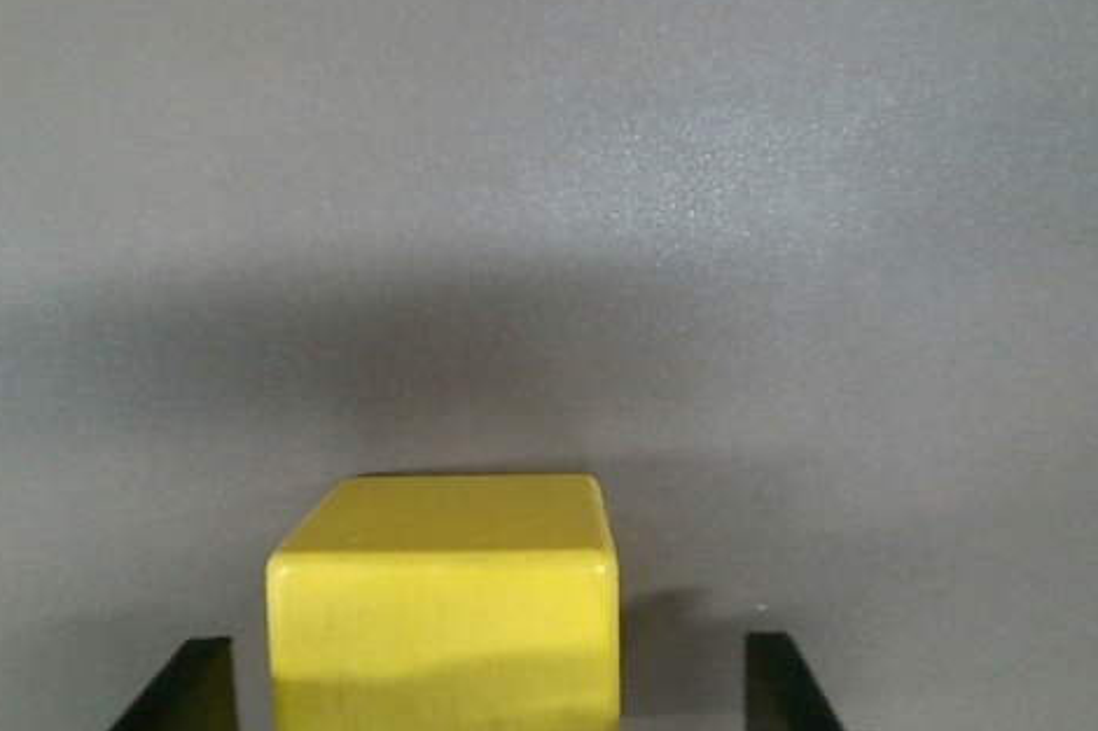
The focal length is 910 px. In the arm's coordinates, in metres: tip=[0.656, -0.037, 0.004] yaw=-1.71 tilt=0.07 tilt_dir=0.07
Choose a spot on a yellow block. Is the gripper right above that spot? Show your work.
Yellow block: pixel (449, 676)
Where the gripper would land: (490, 654)
Error right in the picture ≈ -0.004 m
Error up in the picture ≈ 0.012 m (measured in the arm's xy plane; from this camera angle, the point appears below the landing spot)
Picture right, in the arm's axes = (cos(yaw), sin(yaw)) = (cos(-1.71), sin(-1.71)) = (-0.139, -0.990)
Picture up, in the arm's axes = (-sin(yaw), cos(yaw)) = (0.990, -0.139)
Move = error right × picture right + error up × picture up = -0.004 × (-0.139, -0.990) + 0.012 × (0.990, -0.139) = (0.012, 0.002) m
Goal = tip + move = (0.656, -0.037) + (0.012, 0.002) = (0.668, -0.035) m
Length of the move = √(0.012² + 0.002²) = 0.012 m
Lined up (within 0.02 m)? 0.012 < 0.02, so yes
